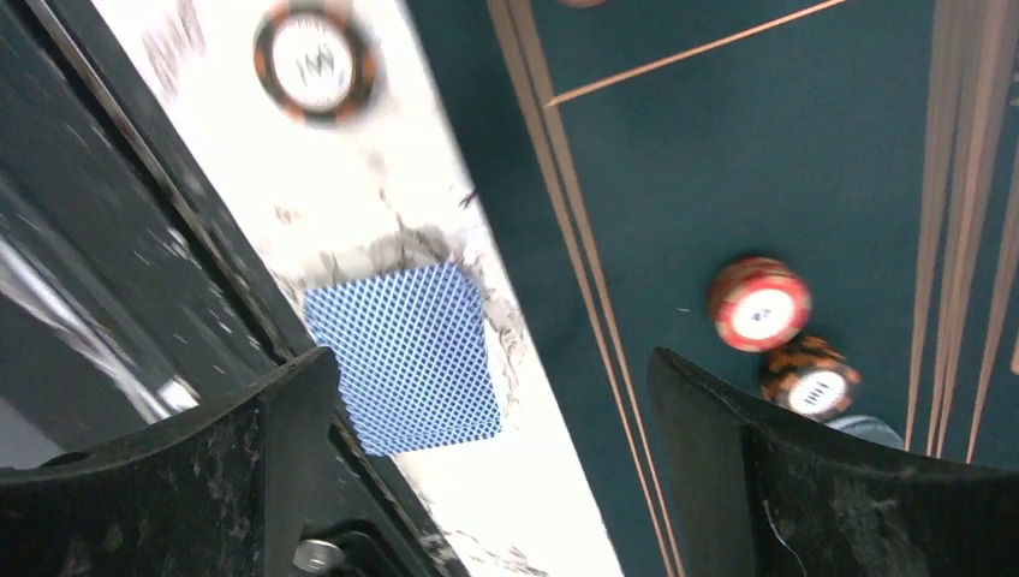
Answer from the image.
Q1. Can you estimate how wide the red chip at 758,297 actually is, in meters? Roughly is fine.
A1. 0.04

